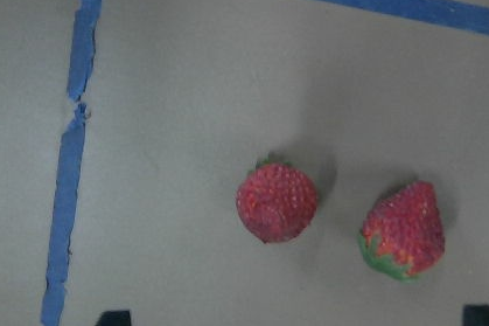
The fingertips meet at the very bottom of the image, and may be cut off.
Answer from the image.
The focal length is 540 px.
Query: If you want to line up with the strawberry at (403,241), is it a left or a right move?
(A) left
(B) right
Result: B
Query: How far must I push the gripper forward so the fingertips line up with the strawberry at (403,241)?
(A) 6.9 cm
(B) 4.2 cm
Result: B
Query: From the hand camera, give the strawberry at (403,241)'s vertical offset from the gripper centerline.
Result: Up 1.1 cm.
